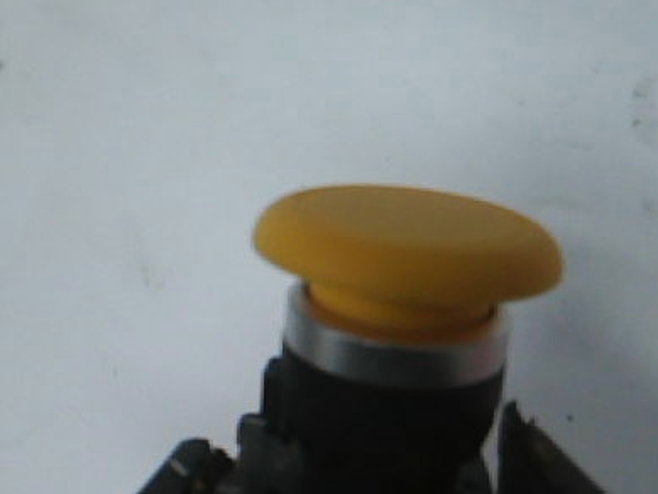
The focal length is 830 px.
**How far away does pixel column 161, row 203 sit from the point where this was shot?**
226 mm

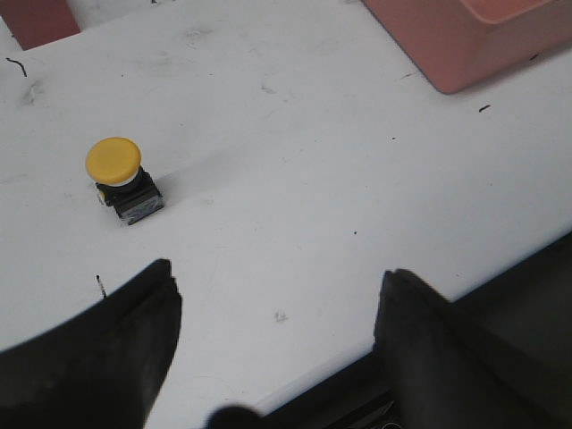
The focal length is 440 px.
**How far away does pixel column 303, row 317 sit from the point where this was shot?**
340 mm

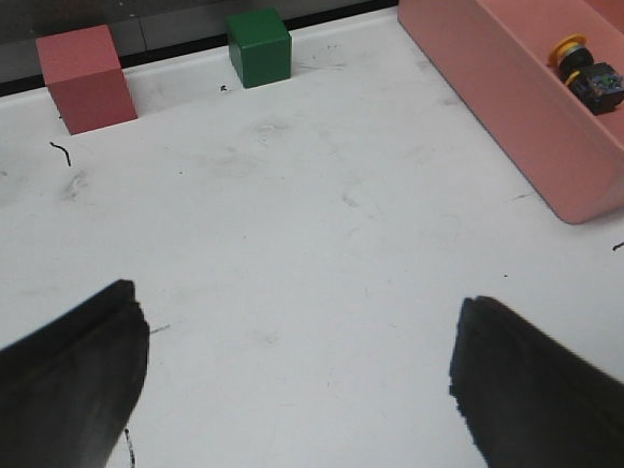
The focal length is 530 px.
**How far away does pixel column 24, row 465 sit from the point where this was shot?**
75 mm

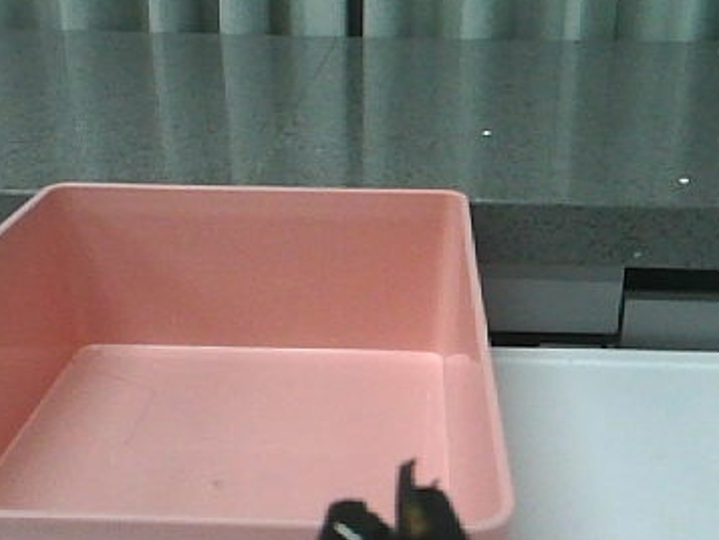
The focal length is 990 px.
**How far away does pixel column 27, row 337 sit from the point where this was shot?**
520 mm

